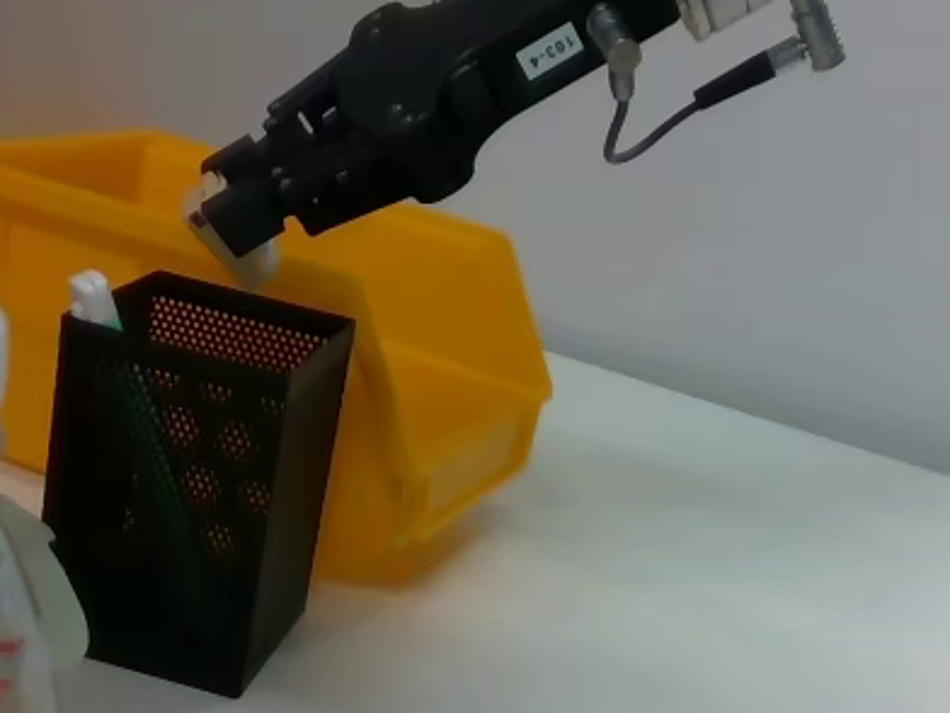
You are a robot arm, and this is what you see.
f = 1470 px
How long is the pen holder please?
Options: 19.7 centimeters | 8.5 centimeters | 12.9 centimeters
12.9 centimeters
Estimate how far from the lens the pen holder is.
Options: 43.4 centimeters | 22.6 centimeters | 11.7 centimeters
43.4 centimeters
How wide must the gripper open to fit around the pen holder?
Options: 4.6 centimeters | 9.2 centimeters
9.2 centimeters
